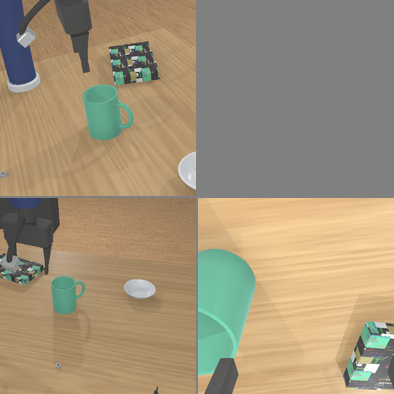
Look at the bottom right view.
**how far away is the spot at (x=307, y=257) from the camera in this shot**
About 8.7 inches.

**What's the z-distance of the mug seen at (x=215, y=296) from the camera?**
About 6.2 inches.

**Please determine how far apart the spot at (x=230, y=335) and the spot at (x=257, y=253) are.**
About 3.9 inches.

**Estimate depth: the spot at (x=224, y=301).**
About 6.3 inches.

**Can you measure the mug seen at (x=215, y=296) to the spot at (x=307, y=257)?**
About 4.1 inches.

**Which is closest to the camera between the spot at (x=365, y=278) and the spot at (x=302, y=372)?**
The spot at (x=365, y=278).

